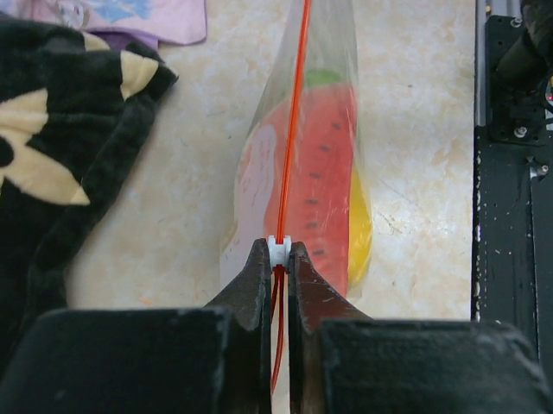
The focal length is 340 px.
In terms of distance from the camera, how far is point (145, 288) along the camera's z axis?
369mm

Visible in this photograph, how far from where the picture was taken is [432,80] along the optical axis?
0.450 metres

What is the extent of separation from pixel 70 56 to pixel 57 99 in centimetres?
4.9

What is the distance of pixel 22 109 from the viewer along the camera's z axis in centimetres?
28.1

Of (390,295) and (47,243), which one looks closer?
(47,243)

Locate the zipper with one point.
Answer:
[294,129]

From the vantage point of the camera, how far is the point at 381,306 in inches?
14.40

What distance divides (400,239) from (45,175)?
36.6 cm

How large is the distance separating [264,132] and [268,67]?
27.6 cm

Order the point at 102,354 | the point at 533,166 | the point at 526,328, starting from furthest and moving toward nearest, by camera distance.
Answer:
the point at 533,166, the point at 526,328, the point at 102,354

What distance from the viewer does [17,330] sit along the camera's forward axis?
287 millimetres

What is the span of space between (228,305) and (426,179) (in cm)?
38.3

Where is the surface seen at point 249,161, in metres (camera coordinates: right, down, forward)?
(-0.021, -0.031, 0.228)

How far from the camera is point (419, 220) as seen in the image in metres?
0.394

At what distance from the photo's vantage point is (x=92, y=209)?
341 mm

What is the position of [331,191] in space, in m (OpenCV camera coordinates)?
(0.032, -0.011, 0.217)

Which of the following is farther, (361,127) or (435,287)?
(361,127)

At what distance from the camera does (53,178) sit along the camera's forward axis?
306 mm
